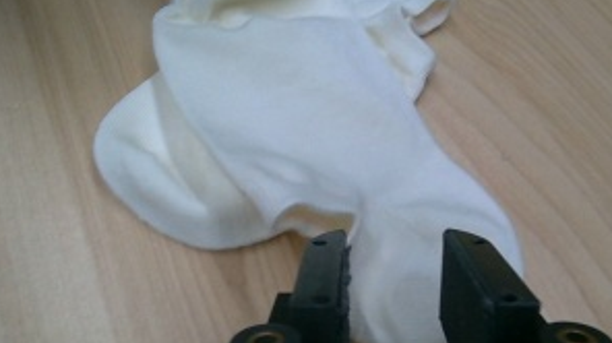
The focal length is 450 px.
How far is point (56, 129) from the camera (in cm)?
15.6
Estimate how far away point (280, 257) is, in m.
0.145
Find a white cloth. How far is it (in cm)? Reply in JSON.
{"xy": [267, 141], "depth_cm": 14.6}
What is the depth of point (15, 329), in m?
0.128
